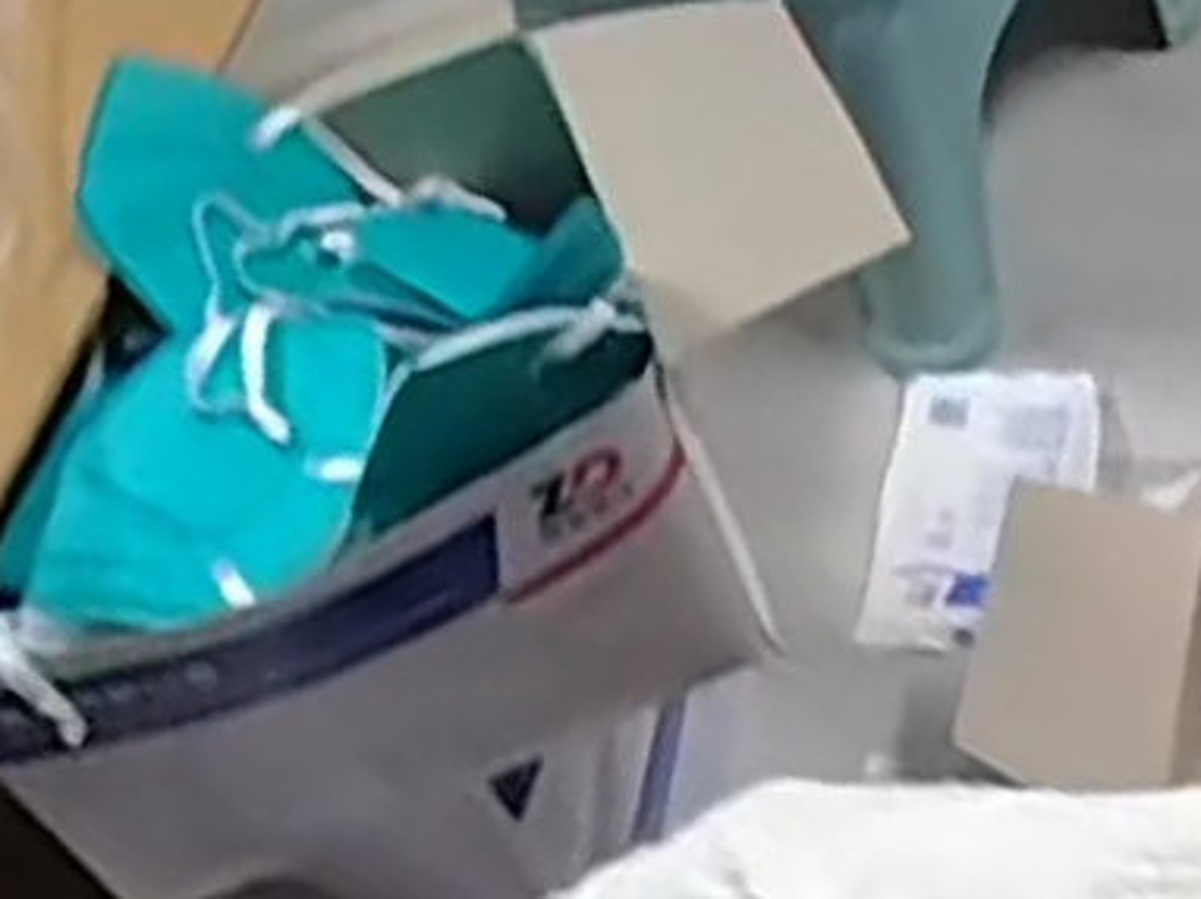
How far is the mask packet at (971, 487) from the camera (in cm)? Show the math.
Edges: (948, 372), (948, 650)
True span ≈ 16.9 cm
Apparent span = 650 - 372 = 278 px
Focal length ≈ 2080 px
Distance = focal length · true span / apparent span = 2080 · 16.9 / 278 = 126.4 cm
